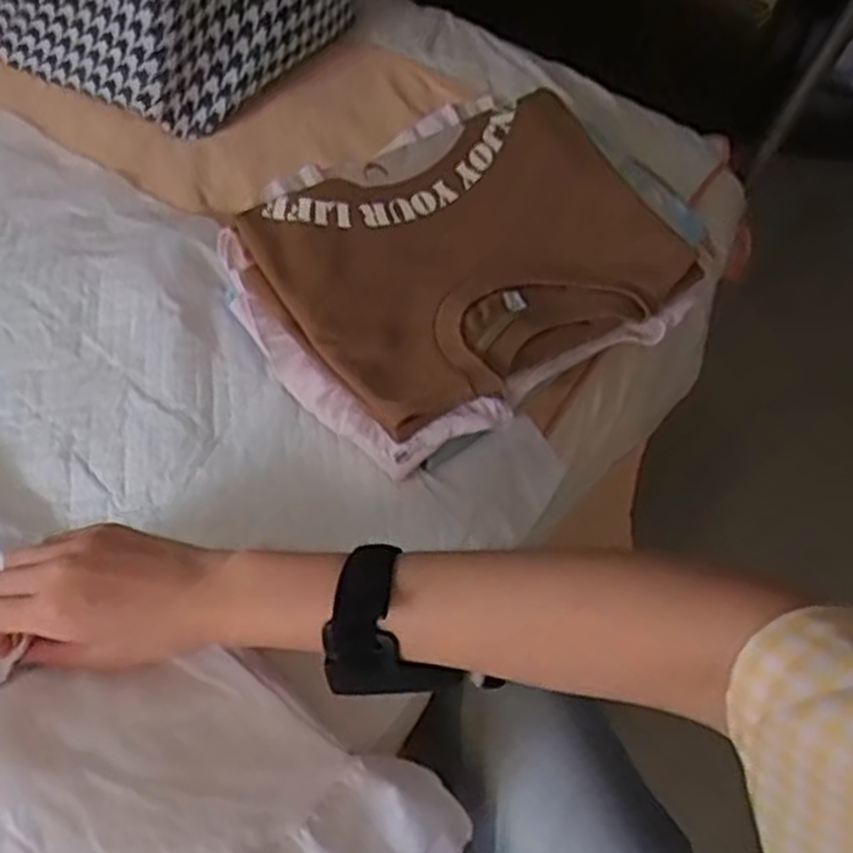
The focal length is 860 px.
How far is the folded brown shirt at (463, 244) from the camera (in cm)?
62.6
